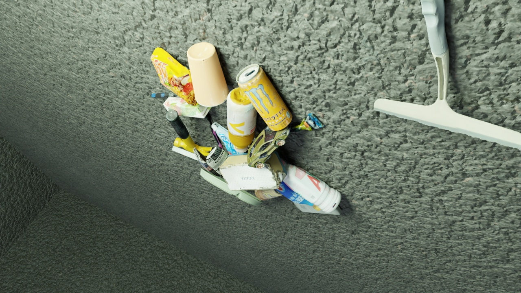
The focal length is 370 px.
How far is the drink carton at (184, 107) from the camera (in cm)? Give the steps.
Edge pixels: (164, 100), (206, 114)
Physical size parallel to the image plane ≈ 11.2 cm
Size in the image = √((206 − 164)² + (114 − 100)²) = 44 px
Distance from the camera = focal length × physical size / size in the image = 370 × 11.2 / 44 = 94.2 cm
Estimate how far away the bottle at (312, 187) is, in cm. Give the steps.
Edge pixels: (283, 180), (339, 214)
Physical size parallel to the image plane ≈ 17.6 cm
Size in the image = √((339 − 283)² + (214 − 180)²) = 66 px
Distance from the camera = focal length × physical size / size in the image = 370 × 17.6 / 66 = 98.7 cm
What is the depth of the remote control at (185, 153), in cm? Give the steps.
Edge pixels: (172, 147), (196, 157)
Physical size parallel to the image plane ≈ 8.5 cm
Size in the image = √((196 − 172)² + (157 − 147)²) = 26 px
Distance from the camera = focal length × physical size / size in the image = 370 × 8.5 / 26 = 121.0 cm
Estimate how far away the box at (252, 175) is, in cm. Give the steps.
Edge pixels: (221, 175), (285, 172)
Physical size parallel to the image plane ≈ 16.7 cm
Size in the image = √((285 − 221)² + (175 − 172)²) = 64 px
Distance from the camera = focal length × physical size / size in the image = 370 × 16.7 / 64 = 96.5 cm
